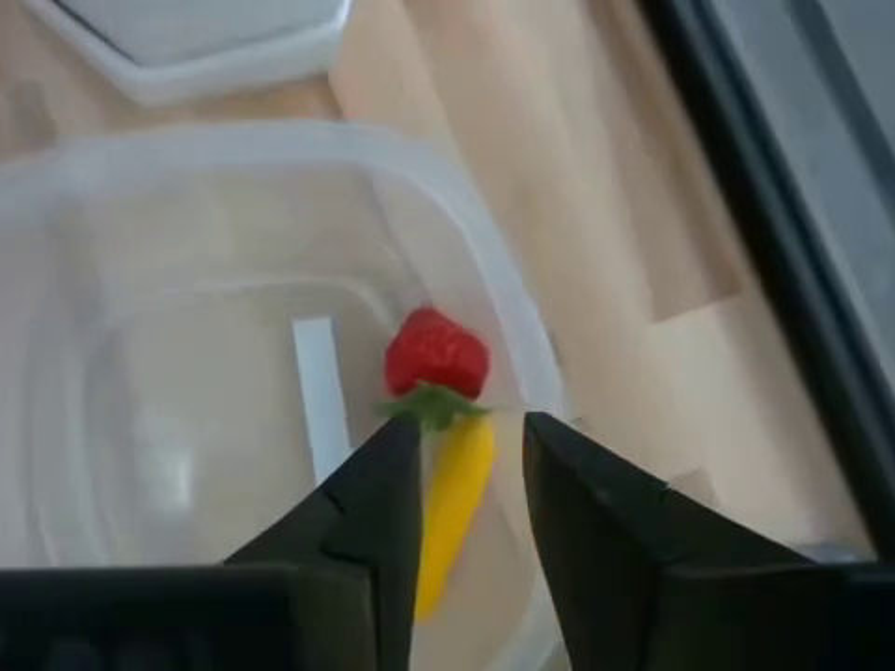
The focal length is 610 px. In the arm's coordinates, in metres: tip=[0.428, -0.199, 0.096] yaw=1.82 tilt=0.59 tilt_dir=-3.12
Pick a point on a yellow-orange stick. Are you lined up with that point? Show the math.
Yellow-orange stick: pixel (452, 494)
Spot straight below the gripper: (416, 453)
Gap right in the picture ≈ 0.006 m
Gap up in the picture ≈ -0.012 m
Picture right, in the arm's axes = (cos(yaw), sin(yaw)) = (cos(1.82), sin(1.82)) = (-0.247, 0.969)
Picture up, in the arm's axes = (-sin(yaw), cos(yaw)) = (-0.969, -0.247)
Move = gap right × picture right + gap up × picture up = 0.006 × (-0.247, 0.969) + (-0.012) × (-0.969, -0.247) = (0.010, 0.009) m
Goal = tip + move = (0.428, -0.199) + (0.010, 0.009) = (0.438, -0.190) m
Distance to move = √(0.010² + 0.009²) = 0.013 m
Lined up (within 0.02 m)? 0.013 < 0.02, so yes
